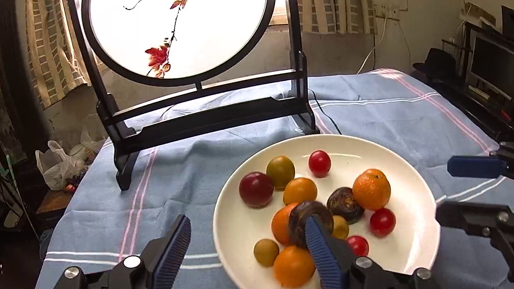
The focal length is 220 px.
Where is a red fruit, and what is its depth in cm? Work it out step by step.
Position in the image: (255, 186)
Endpoints: (256, 171), (256, 207)
Span in the image = 207 - 171 = 36 px
True span ≈ 4.1 cm
Depth = focal length · true span / span in the image = 220 · 4.1 / 36 = 25.1 cm
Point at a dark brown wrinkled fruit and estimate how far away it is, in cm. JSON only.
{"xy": [341, 202], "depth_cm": 21.7}
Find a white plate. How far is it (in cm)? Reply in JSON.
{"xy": [410, 247], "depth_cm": 17.1}
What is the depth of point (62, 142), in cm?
101.9
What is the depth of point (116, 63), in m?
0.266
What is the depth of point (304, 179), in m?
0.240
